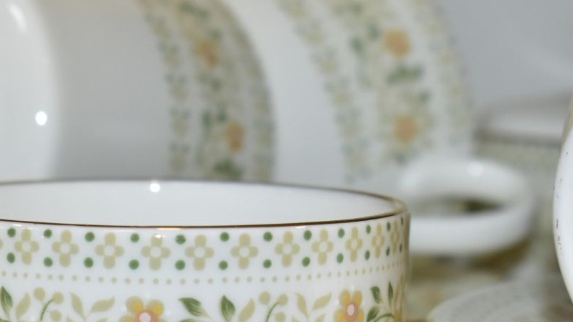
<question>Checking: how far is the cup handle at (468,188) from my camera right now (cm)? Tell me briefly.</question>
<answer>Somewhere near 42.6 cm.</answer>
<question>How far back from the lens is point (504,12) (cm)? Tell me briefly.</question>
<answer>Roughly 49.0 cm from the viewpoint.</answer>
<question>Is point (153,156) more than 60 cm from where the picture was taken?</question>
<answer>No</answer>
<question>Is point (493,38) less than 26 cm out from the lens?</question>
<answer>No</answer>
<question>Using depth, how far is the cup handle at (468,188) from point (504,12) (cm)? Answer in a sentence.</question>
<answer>They're about 8.0 cm apart.</answer>
